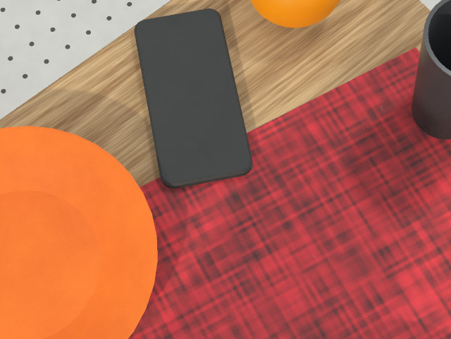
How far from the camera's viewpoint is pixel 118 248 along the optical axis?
668 millimetres

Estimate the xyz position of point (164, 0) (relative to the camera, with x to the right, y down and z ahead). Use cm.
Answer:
(-10.9, -30.2, 167.8)

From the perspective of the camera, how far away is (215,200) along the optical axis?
691 mm

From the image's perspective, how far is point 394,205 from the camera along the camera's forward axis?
68.8cm

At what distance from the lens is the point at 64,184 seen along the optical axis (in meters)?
0.690

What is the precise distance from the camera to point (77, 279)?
666 mm

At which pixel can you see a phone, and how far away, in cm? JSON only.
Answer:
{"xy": [192, 99], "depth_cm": 71.4}

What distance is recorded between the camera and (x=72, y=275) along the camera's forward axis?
2.190 ft

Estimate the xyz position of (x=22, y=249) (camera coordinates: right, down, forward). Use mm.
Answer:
(-146, 58, 675)

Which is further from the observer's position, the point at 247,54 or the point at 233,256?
the point at 247,54

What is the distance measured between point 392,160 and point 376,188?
0.026 meters

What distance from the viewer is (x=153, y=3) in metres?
1.676

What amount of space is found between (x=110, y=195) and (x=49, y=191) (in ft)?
0.159

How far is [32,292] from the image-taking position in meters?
0.663

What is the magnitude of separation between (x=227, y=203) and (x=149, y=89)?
0.354ft

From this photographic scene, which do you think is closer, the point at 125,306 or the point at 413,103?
the point at 125,306

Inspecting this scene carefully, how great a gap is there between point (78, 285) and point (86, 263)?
0.017m

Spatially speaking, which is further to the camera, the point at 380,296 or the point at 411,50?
the point at 411,50
